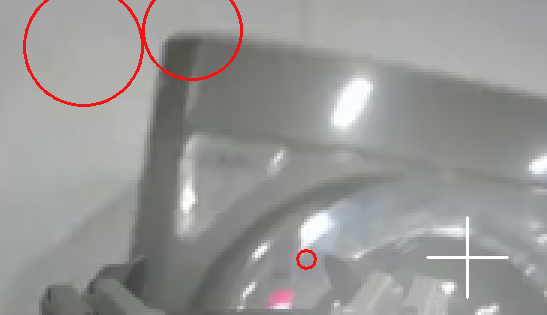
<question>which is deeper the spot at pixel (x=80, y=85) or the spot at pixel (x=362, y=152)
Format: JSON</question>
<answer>{"answer": "spot at pixel (x=80, y=85)"}</answer>
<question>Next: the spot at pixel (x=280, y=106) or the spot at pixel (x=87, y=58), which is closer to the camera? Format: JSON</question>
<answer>{"answer": "spot at pixel (x=280, y=106)"}</answer>
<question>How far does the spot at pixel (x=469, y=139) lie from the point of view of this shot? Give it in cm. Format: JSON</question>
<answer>{"answer_cm": 64}</answer>
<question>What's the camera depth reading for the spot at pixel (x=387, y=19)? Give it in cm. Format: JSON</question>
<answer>{"answer_cm": 159}</answer>
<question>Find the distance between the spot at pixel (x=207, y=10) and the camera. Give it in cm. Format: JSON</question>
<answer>{"answer_cm": 139}</answer>
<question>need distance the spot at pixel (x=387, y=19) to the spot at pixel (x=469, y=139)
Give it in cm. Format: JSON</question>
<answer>{"answer_cm": 105}</answer>
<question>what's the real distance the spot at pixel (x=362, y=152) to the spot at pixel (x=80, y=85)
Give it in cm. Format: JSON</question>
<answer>{"answer_cm": 91}</answer>
